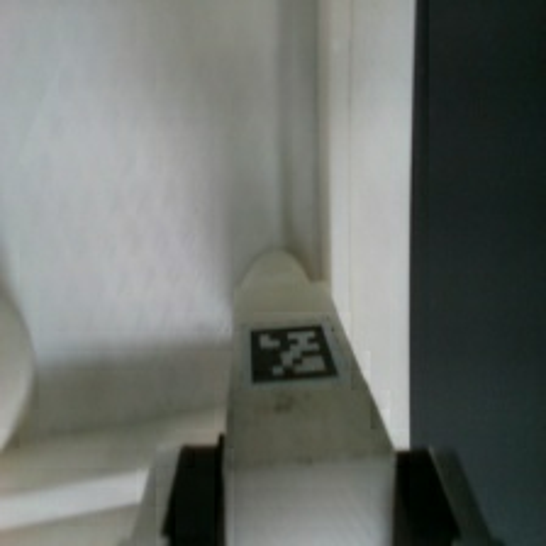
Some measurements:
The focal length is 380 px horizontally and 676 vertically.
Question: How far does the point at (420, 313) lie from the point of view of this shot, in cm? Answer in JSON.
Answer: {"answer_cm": 16.6}

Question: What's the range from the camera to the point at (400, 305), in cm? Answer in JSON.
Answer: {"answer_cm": 14.0}

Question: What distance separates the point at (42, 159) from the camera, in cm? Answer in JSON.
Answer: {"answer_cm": 14.7}

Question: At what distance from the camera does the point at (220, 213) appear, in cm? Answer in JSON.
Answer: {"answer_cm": 15.4}

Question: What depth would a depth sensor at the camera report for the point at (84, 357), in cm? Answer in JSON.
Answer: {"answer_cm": 15.7}

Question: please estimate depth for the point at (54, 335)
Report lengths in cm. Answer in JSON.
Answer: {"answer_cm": 15.5}

